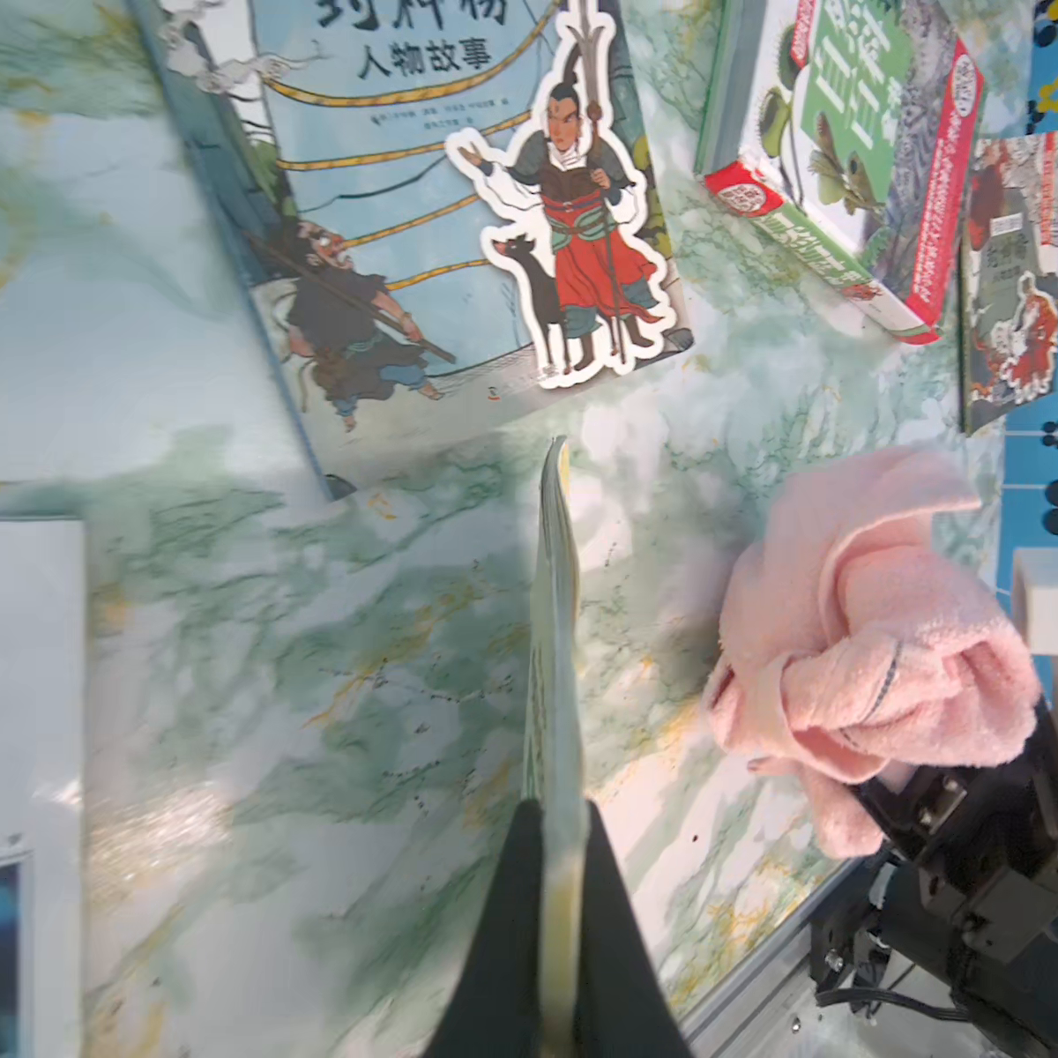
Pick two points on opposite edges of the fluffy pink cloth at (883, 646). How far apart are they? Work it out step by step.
True size ~ 13.1 cm
Edges: (704, 707), (1000, 607)
Size in pixels = sqrt((1000 - 704)**2 + (707 - 607)**2) = 312 px
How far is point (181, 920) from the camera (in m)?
0.186
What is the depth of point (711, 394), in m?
0.325
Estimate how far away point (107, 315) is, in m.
0.163
